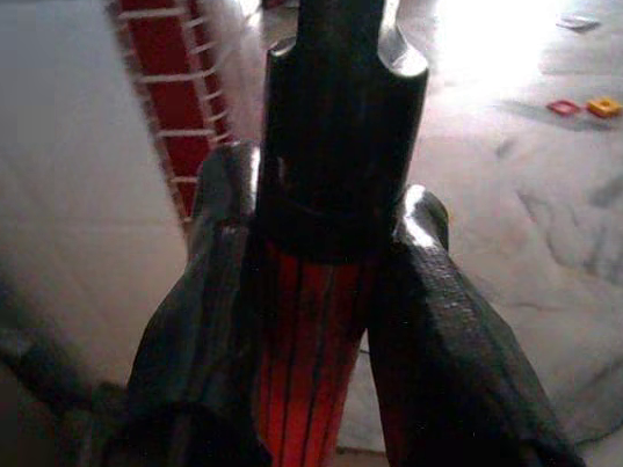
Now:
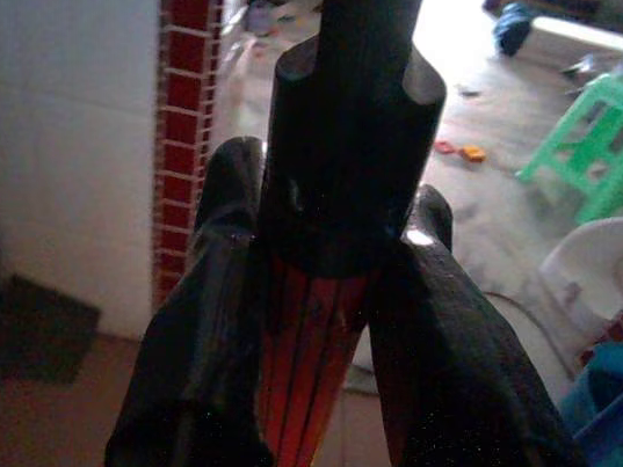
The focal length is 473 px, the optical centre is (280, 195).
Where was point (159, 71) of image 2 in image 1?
[167, 181]
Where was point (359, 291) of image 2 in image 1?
on the gripper
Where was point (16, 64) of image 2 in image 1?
[23, 199]
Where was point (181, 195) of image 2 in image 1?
hidden
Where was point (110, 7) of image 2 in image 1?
[89, 123]
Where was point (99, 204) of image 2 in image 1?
hidden
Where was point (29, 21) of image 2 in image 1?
[16, 155]
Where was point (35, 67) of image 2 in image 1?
[41, 199]
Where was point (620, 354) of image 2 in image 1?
out of view
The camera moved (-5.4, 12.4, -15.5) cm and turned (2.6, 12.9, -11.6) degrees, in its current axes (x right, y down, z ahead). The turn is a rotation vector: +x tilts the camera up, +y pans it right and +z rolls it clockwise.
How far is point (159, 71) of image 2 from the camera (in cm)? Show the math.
In image 1: (167, 181)
Lens distortion: small
Corrected for the turn = (167, 181) rotated by (-2.6, -12.9, 11.6) degrees = (50, 166)
Parallax in x = 50 - 159 = -109 px
Pixels from centre = 50 - 280 = -230 px
Depth = (focal length * move right - pixels from centre * move ahead) / parallax = (473 * (-5.4) - (-230) * (-15.5)) / (-109) = (-2554.2 - 3565) / (-109) = -6119.2 / (-109) = 56.1 cm
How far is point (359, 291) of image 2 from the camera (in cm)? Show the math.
In image 1: it moves with the camera, so can't triangulate
Estimated depth ≈ 7.7 cm
